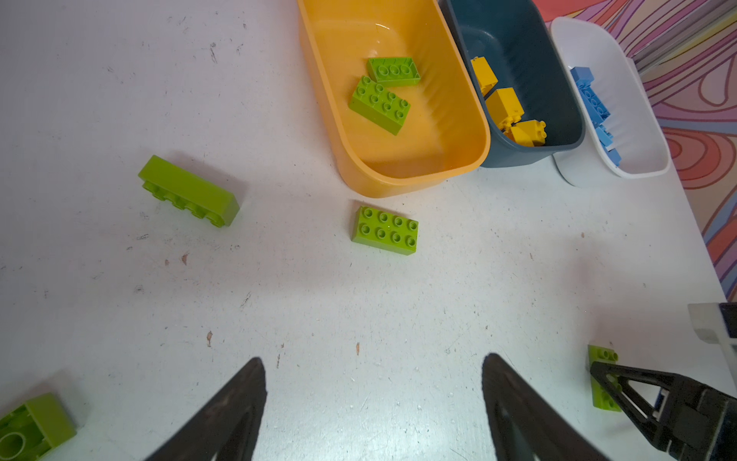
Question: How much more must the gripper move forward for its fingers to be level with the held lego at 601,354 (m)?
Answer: roughly 0.152m

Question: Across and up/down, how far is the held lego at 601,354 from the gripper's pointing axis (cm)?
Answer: right: 28.6cm and down: 18.6cm

